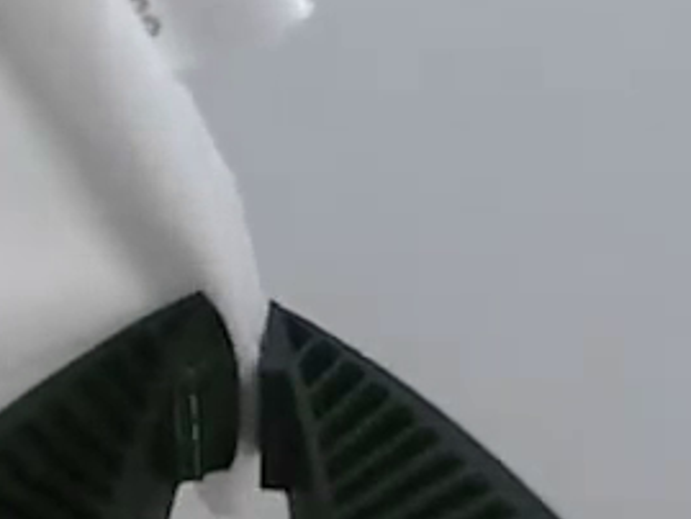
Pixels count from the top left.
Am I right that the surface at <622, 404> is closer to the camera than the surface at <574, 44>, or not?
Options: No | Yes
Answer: No
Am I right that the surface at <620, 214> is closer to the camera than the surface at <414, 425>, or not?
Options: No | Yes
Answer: No
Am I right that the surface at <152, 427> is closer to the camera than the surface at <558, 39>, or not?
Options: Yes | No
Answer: Yes
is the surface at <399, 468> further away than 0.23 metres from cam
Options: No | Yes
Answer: No
